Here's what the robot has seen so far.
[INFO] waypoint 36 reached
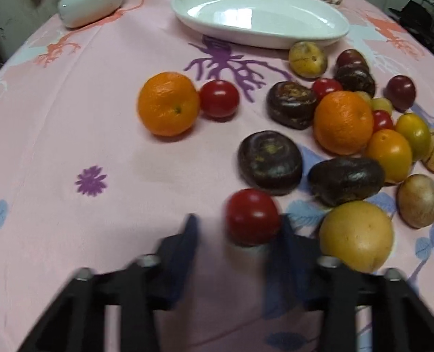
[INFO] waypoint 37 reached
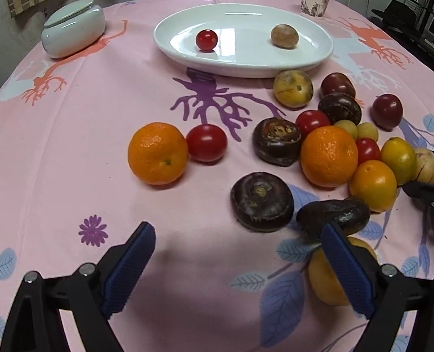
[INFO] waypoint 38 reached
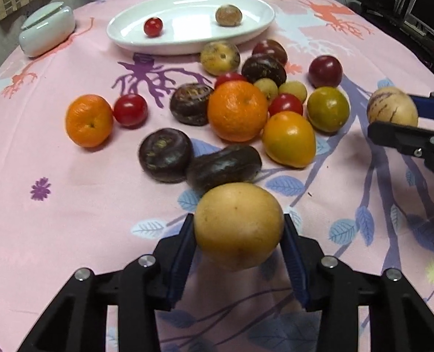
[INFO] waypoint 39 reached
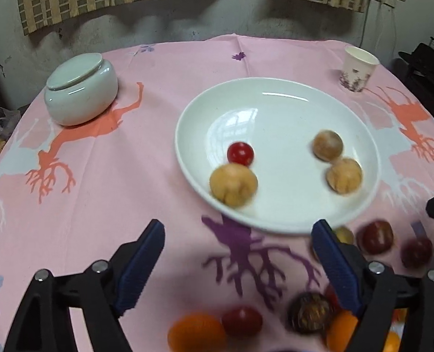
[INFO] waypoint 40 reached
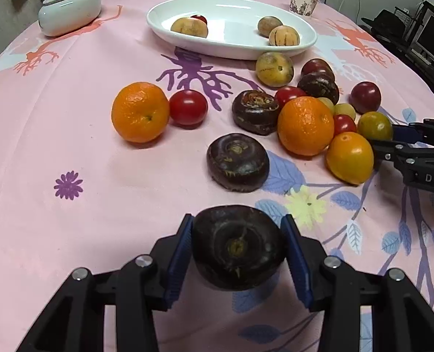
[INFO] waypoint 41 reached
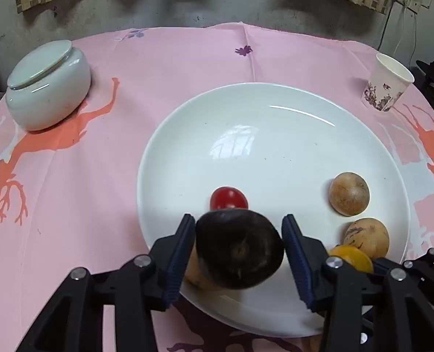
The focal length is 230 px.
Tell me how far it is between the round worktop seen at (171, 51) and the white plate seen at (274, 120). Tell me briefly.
It's about 21.7 centimeters.
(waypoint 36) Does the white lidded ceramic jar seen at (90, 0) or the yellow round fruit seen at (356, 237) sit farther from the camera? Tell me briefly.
The white lidded ceramic jar is further.
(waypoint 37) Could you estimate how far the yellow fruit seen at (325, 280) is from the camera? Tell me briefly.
Estimated at 10.7 centimeters.
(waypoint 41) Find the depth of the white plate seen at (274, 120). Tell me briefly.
Around 24.2 centimeters.
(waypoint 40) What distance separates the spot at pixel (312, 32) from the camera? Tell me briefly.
The depth is 26.7 centimeters.
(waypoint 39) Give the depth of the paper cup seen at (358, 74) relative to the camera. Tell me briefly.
Roughly 31.8 centimeters.
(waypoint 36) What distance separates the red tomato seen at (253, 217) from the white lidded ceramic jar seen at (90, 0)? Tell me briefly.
Straight line: 43.1 centimeters.
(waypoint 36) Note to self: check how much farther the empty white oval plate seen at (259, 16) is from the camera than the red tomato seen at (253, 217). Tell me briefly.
Approximately 16.0 centimeters.
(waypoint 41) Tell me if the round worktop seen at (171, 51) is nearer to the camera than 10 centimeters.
no
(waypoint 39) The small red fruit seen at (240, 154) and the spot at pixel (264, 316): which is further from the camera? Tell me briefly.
The small red fruit seen at (240, 154) is more distant.
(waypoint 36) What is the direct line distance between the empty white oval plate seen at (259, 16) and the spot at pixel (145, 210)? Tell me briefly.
I'd say 31.0 centimeters.
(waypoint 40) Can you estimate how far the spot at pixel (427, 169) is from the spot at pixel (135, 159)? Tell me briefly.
Roughly 20.8 centimeters in a straight line.
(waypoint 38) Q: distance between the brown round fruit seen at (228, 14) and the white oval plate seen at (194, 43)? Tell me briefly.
It's about 11.2 centimeters.
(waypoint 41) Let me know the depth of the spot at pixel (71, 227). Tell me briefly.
The spot at pixel (71, 227) sits about 16.9 centimeters away.
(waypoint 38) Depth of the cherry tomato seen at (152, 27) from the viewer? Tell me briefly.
Somewhere near 25.3 centimeters.
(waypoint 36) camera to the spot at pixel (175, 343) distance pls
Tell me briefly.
Roughly 9.4 centimeters from the viewpoint.
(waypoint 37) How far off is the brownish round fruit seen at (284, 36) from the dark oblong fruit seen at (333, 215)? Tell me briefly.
roughly 25.7 centimeters
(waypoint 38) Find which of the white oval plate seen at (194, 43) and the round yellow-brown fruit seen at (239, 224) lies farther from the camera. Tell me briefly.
The white oval plate, by depth.
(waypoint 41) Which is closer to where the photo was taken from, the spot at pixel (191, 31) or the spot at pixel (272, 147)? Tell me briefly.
Looks like the spot at pixel (272, 147).
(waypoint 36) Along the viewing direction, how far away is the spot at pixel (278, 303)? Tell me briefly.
Around 10.4 centimeters.
